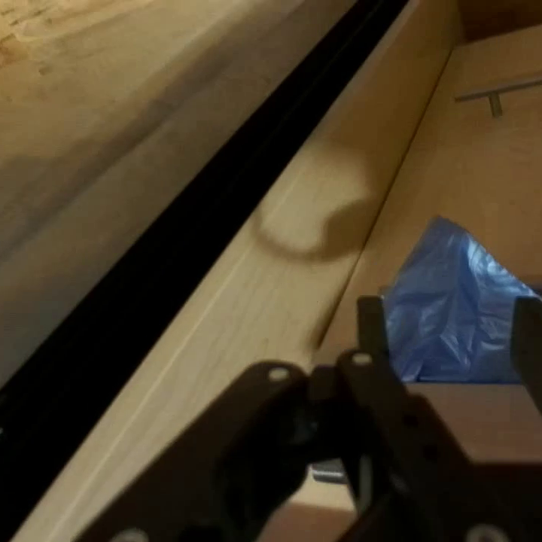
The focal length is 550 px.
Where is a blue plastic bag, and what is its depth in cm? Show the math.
Location: (452, 294)
Opposite edges: (442, 382), (472, 236)
Size in pixels = sqrt((472 - 442)^2 + (382 - 236)^2) = 149 px
Physical size ≈ 7.8 cm
Depth = focal length * physical size / size in pixels = 550 * 7.8 / 149 = 28.8 cm
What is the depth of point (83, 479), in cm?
21.1
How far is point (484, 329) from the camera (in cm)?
28.2
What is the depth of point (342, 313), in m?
0.38
